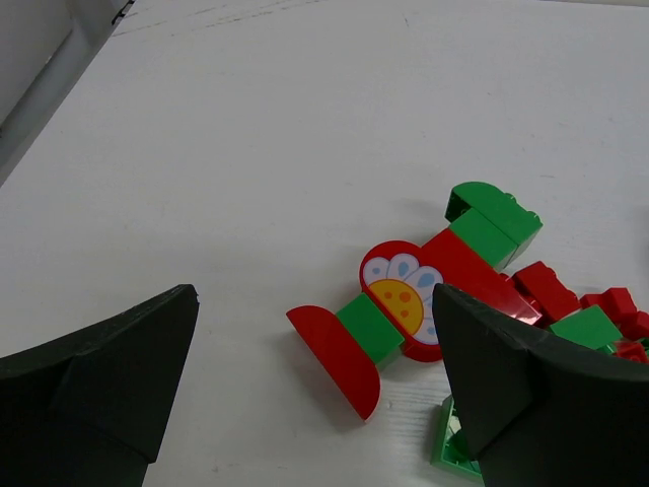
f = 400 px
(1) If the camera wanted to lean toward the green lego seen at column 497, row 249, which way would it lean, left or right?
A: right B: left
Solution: A
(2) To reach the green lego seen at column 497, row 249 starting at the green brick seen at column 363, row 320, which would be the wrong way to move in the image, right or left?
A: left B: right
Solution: A
